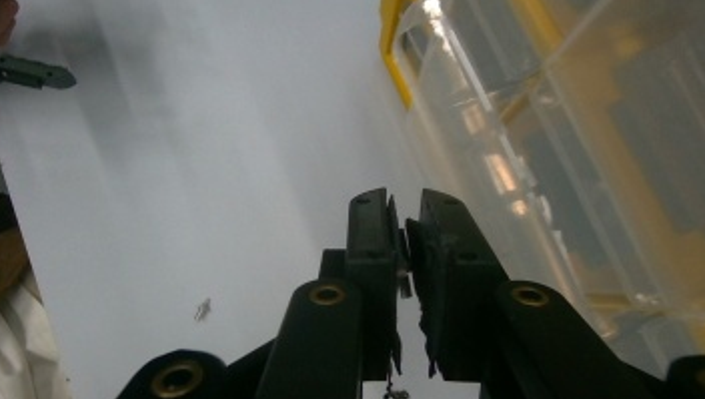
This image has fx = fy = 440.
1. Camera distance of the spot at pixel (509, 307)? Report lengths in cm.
I'd say 6.9 centimeters.
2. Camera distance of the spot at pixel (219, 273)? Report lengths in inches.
About 14.9 inches.
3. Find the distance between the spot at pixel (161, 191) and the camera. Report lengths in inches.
Roughly 15.5 inches.
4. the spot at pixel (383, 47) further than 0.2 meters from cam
yep
